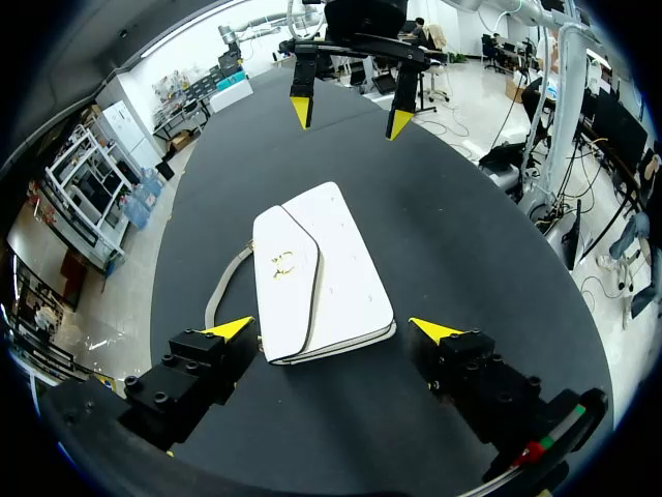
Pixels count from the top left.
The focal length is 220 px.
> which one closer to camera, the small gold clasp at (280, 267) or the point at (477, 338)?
the point at (477, 338)
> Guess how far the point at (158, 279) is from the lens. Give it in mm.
373 mm
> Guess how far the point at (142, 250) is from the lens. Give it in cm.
203.5 cm
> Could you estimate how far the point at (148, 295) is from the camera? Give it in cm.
157.8 cm
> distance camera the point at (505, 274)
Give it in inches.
8.4 in
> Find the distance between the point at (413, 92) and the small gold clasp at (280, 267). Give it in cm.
24.9 cm
